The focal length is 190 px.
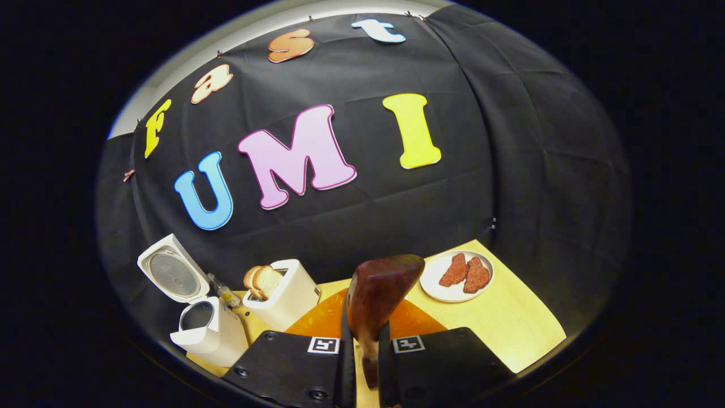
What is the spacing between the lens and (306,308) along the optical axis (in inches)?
16.23

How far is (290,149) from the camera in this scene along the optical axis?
0.545 meters

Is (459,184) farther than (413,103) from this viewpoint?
Yes

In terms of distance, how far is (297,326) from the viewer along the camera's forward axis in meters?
0.076

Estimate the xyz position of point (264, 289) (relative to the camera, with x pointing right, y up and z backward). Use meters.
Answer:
(-0.238, -0.223, -0.349)

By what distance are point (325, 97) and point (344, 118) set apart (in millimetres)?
122

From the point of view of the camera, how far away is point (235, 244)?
0.599 m

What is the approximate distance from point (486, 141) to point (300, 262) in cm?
94.8

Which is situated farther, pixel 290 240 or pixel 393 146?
pixel 290 240

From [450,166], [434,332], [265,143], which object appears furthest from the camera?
[450,166]

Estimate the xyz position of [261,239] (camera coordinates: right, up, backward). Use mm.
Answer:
(-396, -137, -615)

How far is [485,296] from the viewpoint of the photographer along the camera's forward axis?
0.310 metres

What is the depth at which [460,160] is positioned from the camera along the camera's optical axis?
0.600 m

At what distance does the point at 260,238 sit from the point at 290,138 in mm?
435

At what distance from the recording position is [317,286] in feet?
1.732

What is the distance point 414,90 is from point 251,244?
915 millimetres

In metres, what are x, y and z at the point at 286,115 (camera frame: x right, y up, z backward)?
(-0.266, 0.360, -0.509)

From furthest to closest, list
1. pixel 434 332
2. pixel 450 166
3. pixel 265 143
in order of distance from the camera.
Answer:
1. pixel 450 166
2. pixel 265 143
3. pixel 434 332

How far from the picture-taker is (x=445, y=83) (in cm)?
50.5

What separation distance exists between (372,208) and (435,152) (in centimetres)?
32.2

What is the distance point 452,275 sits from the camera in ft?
1.333

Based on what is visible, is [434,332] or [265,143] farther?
[265,143]

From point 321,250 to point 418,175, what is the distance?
1.539 ft
